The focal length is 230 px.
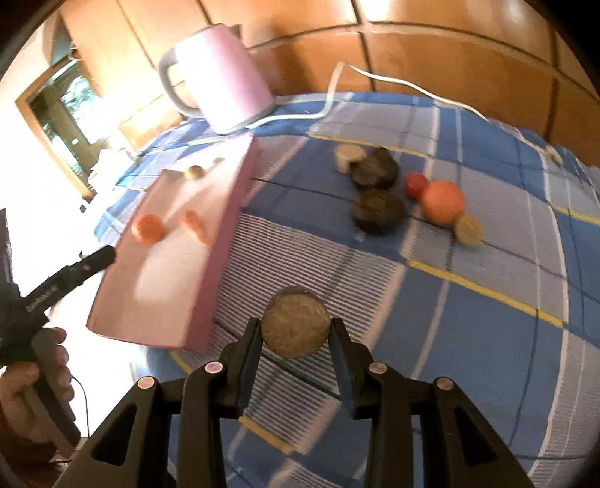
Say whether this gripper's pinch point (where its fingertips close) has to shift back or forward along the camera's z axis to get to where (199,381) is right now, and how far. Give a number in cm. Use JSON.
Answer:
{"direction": "back", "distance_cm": 6.4}

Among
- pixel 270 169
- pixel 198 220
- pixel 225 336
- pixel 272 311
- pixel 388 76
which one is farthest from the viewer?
pixel 388 76

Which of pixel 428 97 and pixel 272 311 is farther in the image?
pixel 428 97

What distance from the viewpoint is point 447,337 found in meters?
0.120

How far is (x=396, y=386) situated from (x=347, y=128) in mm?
325

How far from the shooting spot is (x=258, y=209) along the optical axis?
0.761 feet

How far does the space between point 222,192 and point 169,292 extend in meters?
0.139

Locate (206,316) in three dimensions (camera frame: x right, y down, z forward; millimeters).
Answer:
(-65, 40, 159)

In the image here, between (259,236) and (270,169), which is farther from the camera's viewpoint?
(270,169)

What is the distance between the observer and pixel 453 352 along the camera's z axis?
0.113 metres

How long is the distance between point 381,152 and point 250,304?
0.181m

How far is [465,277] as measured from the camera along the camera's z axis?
0.451 feet

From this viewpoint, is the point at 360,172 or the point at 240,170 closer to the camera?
the point at 360,172

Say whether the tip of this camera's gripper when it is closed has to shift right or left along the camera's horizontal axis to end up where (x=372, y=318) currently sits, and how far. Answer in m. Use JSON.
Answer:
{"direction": "right", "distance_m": 0.050}

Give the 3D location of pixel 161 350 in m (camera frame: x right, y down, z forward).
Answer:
(-0.119, 0.079, 0.171)

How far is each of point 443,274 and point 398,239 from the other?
47 millimetres

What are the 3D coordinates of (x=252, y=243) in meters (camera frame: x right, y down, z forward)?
(-0.038, -0.017, 0.208)

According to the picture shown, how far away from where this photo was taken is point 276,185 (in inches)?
9.76

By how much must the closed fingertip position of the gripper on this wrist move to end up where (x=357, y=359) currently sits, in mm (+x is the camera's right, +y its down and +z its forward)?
(23, 1, -48)

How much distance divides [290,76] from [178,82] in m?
0.479

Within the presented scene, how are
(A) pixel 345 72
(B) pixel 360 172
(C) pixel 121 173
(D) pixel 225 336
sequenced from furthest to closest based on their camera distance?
(C) pixel 121 173
(A) pixel 345 72
(B) pixel 360 172
(D) pixel 225 336

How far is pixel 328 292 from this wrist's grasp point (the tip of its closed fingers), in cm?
4.3

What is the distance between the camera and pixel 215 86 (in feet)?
1.041

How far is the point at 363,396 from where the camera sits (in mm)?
65

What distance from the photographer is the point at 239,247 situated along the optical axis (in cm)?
20.9

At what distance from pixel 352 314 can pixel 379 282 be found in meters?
0.031

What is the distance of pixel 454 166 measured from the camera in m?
0.199
